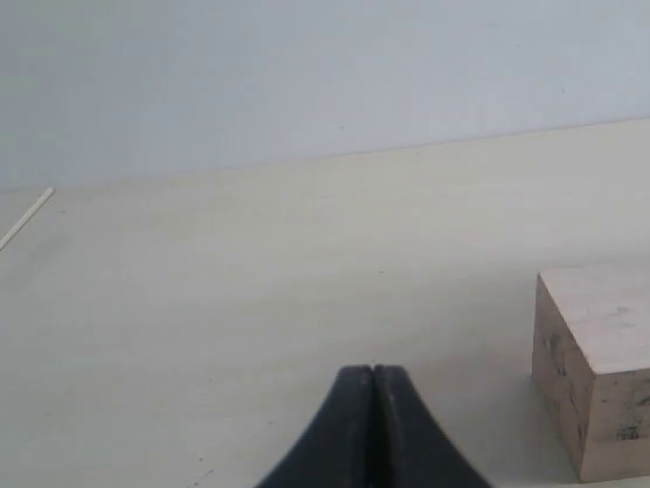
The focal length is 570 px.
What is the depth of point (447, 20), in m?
0.595
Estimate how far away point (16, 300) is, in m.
0.501
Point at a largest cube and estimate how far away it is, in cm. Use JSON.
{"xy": [638, 363], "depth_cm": 25.2}
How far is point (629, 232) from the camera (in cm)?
46.1
